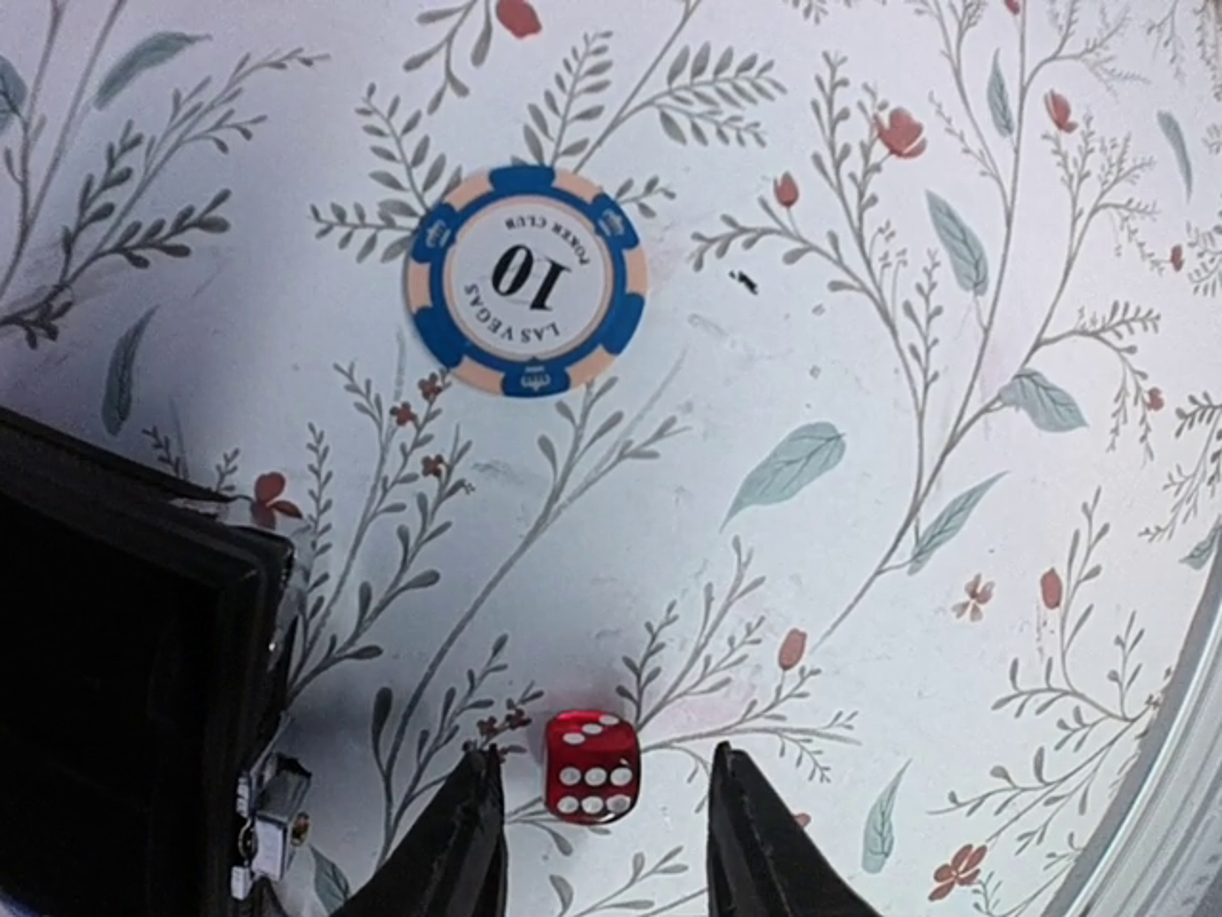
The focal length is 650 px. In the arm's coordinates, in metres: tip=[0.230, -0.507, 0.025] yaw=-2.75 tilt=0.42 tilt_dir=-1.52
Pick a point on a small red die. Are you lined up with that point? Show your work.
Small red die: pixel (592, 768)
Where the gripper would land: (604, 764)
Gap right in the picture ≈ -0.003 m
Gap up in the picture ≈ -0.001 m
Picture right, in the arm's axes = (cos(yaw), sin(yaw)) = (cos(-2.75), sin(-2.75)) = (-0.924, -0.382)
Picture up, in the arm's axes = (-sin(yaw), cos(yaw)) = (0.382, -0.924)
Move = gap right × picture right + gap up × picture up = -0.003 × (-0.924, -0.382) + (-0.001) × (0.382, -0.924) = (0.002, 0.002) m
Goal = tip + move = (0.230, -0.507) + (0.002, 0.002) = (0.232, -0.505) m
Length of the move = √(0.002² + 0.002²) = 0.003 m
Lined up (within 0.02 m)? 0.003 < 0.02, so yes
